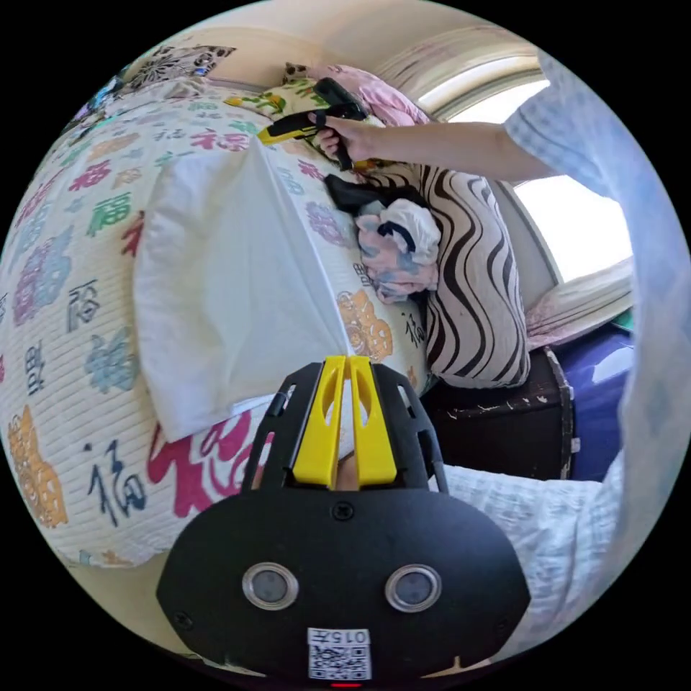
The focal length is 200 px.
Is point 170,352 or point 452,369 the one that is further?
point 452,369

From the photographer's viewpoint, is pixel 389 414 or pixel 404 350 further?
pixel 404 350

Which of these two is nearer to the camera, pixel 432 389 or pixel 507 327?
pixel 507 327

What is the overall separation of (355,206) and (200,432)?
601 millimetres

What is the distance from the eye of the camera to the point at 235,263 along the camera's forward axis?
0.246m

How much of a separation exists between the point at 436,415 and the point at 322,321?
419 millimetres

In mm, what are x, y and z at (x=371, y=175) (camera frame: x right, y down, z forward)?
(95, -786, 688)

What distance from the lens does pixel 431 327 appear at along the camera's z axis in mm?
485

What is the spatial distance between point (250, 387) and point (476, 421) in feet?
1.700

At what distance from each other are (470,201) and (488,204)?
0.088m

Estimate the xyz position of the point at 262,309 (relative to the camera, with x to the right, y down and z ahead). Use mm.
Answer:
(-119, -58, 257)

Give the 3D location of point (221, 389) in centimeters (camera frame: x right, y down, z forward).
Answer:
(-14.6, 4.2, 20.1)

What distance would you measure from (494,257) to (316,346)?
0.498 meters

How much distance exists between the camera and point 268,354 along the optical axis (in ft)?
0.814

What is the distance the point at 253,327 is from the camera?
243 millimetres

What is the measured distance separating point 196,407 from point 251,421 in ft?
0.218

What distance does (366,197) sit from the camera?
18.98 inches

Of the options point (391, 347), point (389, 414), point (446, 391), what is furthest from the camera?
point (446, 391)

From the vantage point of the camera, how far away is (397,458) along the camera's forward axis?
65 mm

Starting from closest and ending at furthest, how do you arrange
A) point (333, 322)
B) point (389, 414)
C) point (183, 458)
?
point (389, 414)
point (183, 458)
point (333, 322)

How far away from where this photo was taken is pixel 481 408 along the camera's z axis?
443 millimetres

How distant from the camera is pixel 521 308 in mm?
448

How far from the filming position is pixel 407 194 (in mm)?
498
